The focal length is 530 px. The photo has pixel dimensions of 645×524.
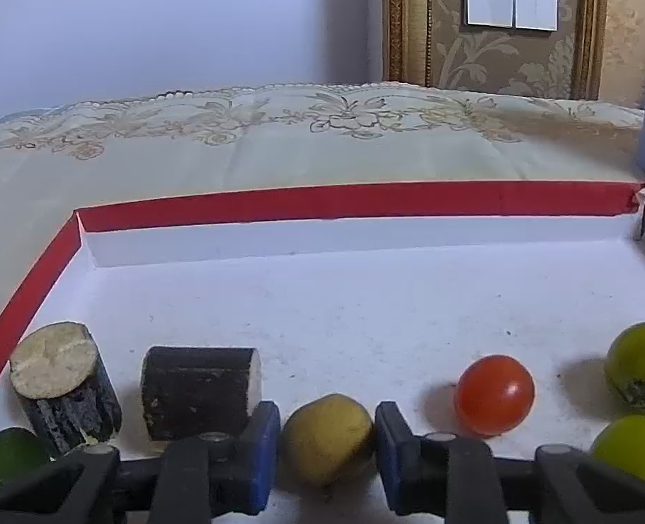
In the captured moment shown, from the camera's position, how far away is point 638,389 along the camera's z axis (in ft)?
0.497

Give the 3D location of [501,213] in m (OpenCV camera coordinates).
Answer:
(0.090, -0.025, 0.255)

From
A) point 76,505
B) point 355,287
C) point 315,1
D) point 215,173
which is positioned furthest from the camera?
point 315,1

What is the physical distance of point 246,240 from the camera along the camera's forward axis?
0.254m

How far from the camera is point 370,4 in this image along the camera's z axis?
781 mm

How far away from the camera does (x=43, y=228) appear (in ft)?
1.017

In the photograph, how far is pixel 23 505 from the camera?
7.3cm

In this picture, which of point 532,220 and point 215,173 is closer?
point 532,220

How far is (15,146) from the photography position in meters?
0.459

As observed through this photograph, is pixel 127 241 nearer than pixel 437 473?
No

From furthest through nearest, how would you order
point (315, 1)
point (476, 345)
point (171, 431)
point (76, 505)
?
point (315, 1), point (476, 345), point (171, 431), point (76, 505)

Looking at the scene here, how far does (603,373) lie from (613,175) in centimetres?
23.6

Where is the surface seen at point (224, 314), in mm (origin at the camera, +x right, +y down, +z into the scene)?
(-42, 22, 221)

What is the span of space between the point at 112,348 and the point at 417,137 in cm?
29.2

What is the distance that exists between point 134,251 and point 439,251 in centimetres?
15.2

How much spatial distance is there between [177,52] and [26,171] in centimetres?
47.1

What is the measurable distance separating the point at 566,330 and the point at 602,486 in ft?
0.463

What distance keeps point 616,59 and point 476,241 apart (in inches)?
33.17

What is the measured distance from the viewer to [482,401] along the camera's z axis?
6.12 inches

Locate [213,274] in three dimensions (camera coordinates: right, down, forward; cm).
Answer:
(-5.1, 0.6, 24.7)

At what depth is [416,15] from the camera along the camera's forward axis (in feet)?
2.380

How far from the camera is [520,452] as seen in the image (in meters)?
0.157

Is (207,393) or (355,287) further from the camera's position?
(355,287)
